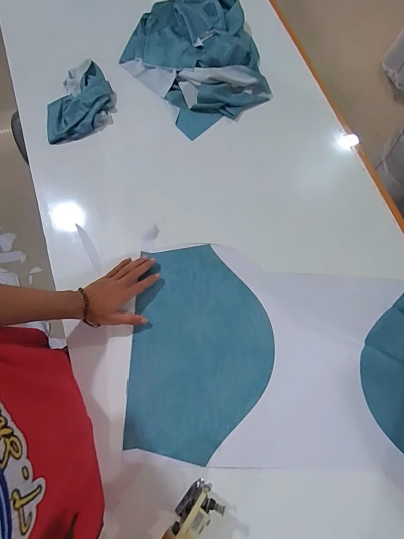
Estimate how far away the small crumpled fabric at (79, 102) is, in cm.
76.9
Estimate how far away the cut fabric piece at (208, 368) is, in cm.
60.9
